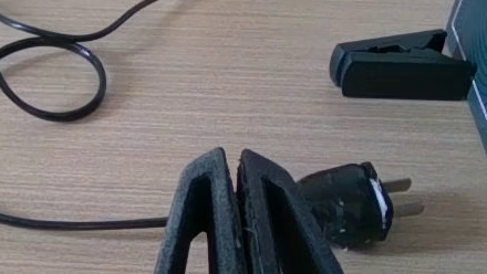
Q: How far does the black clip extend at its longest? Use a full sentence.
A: At full length, the black clip measures close to 67 mm.
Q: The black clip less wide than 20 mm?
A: no
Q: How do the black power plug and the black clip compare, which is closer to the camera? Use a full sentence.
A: The black power plug and the black clip differ in depth, and the closer of them is the black power plug.
